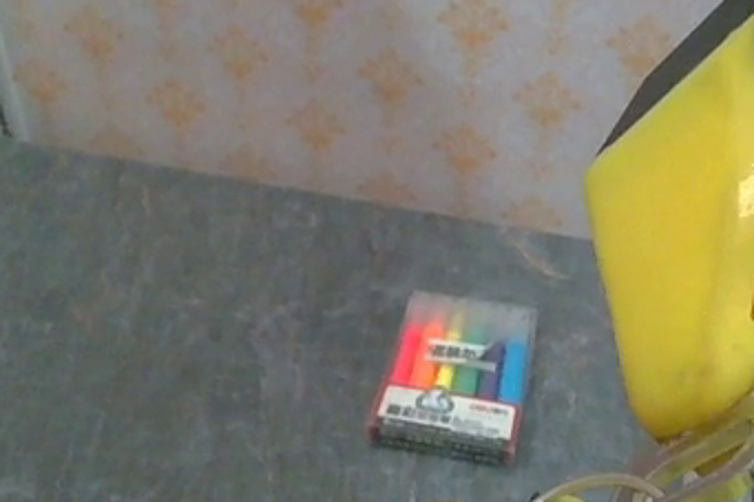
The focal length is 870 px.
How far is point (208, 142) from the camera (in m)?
0.856
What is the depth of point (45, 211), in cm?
73.5
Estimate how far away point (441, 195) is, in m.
0.835
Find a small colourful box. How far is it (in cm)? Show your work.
Position in the image: (454, 390)
Opposite edges: (392, 364), (527, 387)
Apparent span = √((527 - 392)² + (387 - 364)²) = 137 px
Physical span ≈ 9.3 cm
Depth = focal length × physical span / apparent span = 870 × 9.3 / 137 = 59.1 cm
